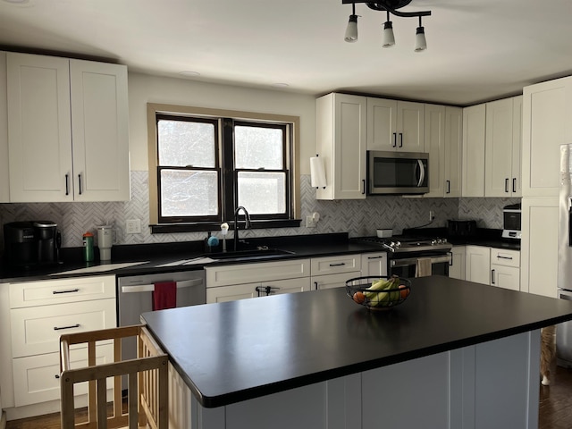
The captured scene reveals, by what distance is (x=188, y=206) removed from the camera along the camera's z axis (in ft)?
12.5

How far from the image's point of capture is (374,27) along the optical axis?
258 cm

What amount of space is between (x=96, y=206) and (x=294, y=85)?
1963mm

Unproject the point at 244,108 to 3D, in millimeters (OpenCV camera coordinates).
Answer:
(-377, -961, 3947)

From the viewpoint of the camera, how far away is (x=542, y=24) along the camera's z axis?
2.59 m

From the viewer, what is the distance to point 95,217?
3387mm

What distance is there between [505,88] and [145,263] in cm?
357

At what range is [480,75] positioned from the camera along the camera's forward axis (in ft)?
12.0

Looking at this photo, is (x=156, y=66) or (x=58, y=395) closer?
(x=58, y=395)

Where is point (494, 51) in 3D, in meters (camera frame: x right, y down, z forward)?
(1.47, -1.15, 3.05)

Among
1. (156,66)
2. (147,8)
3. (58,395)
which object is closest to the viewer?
(147,8)

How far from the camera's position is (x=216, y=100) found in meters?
3.83

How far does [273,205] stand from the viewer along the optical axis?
13.7ft

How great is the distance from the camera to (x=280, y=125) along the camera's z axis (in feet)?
13.7

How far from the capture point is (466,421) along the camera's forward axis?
1.78m

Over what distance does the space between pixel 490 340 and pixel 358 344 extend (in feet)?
1.62

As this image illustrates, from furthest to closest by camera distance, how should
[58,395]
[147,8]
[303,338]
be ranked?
[58,395], [147,8], [303,338]

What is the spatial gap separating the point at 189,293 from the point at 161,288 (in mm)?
228

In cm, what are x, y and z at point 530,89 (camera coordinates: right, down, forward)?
(213, -109, 379)

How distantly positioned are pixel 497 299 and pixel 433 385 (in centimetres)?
63

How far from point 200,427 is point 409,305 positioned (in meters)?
1.11

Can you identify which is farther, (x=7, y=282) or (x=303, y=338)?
(x=7, y=282)

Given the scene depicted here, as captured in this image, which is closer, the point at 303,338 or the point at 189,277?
the point at 303,338
